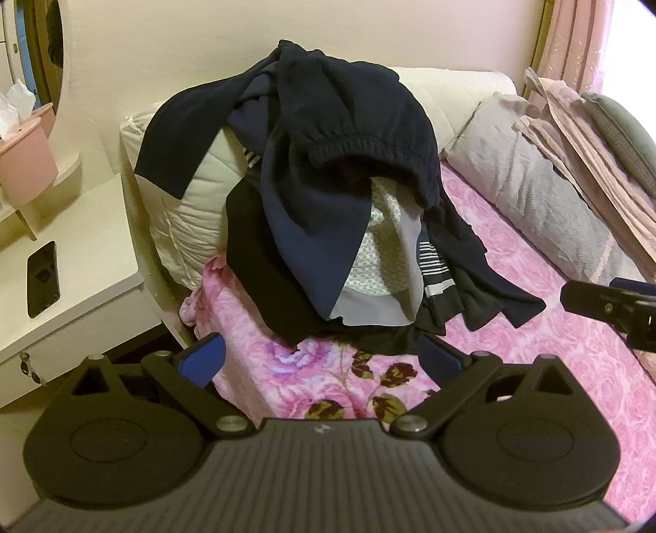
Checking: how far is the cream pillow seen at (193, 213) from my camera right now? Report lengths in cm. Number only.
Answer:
58.4
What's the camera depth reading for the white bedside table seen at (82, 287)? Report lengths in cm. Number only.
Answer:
37.4
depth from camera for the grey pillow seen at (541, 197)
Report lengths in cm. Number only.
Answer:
71.3
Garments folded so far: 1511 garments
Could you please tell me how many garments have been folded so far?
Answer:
1511 garments
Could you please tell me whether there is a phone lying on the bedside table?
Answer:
Yes, there is.
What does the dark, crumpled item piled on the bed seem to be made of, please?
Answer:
Soft fabric
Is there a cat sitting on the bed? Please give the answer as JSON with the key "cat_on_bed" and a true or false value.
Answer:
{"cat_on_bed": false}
